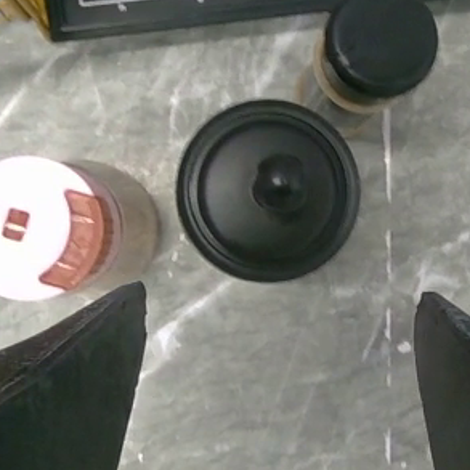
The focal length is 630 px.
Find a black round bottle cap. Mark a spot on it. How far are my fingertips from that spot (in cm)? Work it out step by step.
Where the fingertips would meet: at (279, 301), depth ≈ 14.9 cm
Black round bottle cap: at (268, 175), depth ≈ 17.4 cm
Ahead = object depth - fingertip depth = 17.4 - 14.9 = 2.5 cm
Right of the fingertips ≈ -0.4 cm
Down from the fingertips ≈ -3.2 cm
Straight-line distance = √(ahead² + right² + down²) = √(2.5² + (-0.4)² + (-3.2)²) = 4.1 cm
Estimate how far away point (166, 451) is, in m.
0.31
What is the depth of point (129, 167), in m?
0.31
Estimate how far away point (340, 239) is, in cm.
21.5
